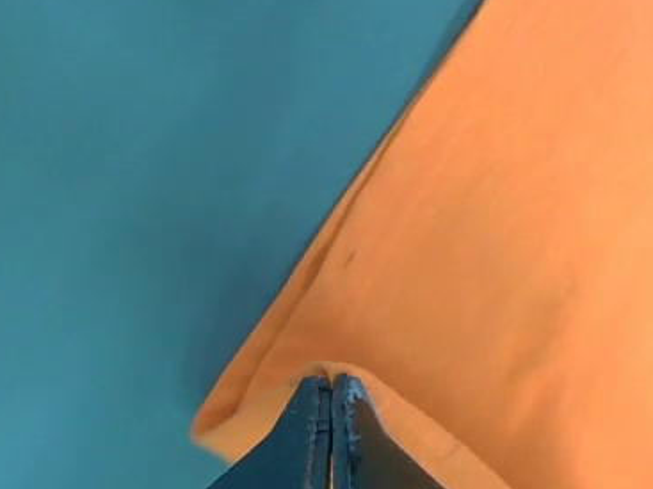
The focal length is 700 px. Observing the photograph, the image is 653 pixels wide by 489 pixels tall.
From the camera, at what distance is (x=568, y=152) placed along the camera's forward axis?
0.813 feet

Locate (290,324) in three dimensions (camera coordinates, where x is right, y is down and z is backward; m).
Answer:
(-0.012, 0.026, -0.225)

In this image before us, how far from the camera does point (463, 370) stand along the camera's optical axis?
0.236 metres

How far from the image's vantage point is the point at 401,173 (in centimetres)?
23.5

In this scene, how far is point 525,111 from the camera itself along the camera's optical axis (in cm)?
24.5

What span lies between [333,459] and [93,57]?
16.6 centimetres

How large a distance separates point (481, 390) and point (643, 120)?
11.5cm

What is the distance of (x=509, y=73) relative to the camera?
0.245m

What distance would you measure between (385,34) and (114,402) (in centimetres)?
14.9

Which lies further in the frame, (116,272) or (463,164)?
(463,164)

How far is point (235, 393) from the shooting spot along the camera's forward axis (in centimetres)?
22.1

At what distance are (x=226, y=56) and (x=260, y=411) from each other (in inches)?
4.49

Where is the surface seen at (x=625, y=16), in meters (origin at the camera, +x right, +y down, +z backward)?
(0.107, -0.081, -0.255)

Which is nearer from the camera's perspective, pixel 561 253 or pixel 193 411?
pixel 193 411

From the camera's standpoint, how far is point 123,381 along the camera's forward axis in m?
0.215

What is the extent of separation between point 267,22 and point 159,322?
10.2 cm

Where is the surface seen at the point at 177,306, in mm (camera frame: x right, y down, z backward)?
(-47, 20, -219)

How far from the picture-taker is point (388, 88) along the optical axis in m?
0.237

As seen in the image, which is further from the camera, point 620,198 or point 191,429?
point 620,198

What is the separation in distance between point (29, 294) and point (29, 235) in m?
0.018

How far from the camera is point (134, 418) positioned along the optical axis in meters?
0.215
